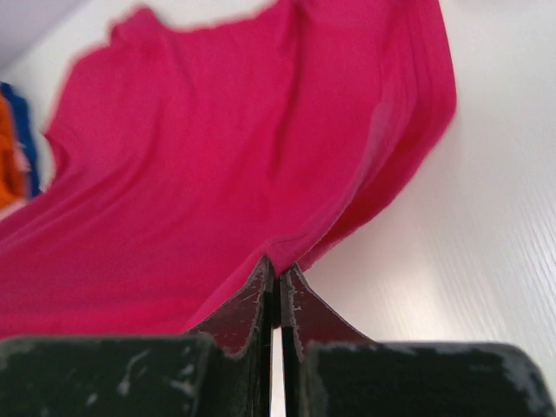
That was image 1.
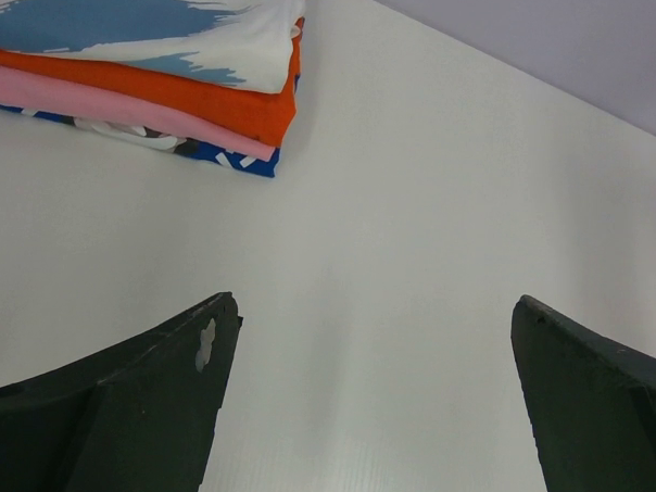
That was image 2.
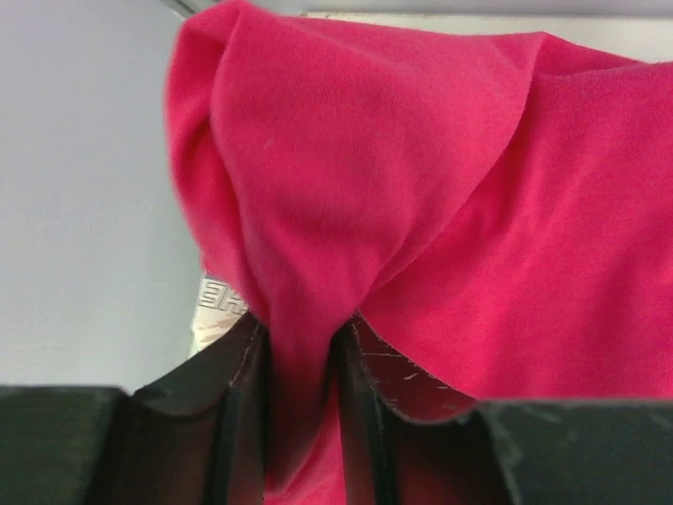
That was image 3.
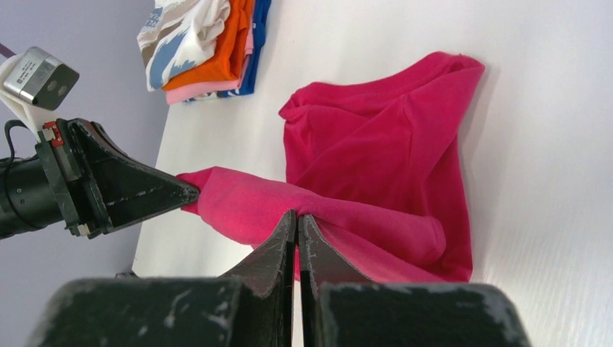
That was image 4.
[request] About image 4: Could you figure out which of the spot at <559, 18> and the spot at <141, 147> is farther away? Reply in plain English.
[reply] the spot at <141, 147>
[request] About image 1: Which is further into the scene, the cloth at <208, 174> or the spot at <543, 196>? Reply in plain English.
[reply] The farther one is the cloth at <208, 174>.
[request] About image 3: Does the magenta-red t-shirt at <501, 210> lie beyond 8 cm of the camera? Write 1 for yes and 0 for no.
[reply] 1
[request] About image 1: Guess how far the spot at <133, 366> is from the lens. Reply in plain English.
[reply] Somewhere near 3.3 cm.
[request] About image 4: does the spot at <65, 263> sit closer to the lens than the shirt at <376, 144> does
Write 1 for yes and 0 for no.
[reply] 0
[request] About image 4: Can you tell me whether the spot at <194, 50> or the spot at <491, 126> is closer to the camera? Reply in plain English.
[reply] the spot at <491, 126>
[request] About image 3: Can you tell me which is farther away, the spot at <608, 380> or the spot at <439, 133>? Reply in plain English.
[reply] Probably the spot at <608, 380>.
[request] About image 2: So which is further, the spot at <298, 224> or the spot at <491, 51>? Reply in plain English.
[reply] Looks like the spot at <491, 51>.
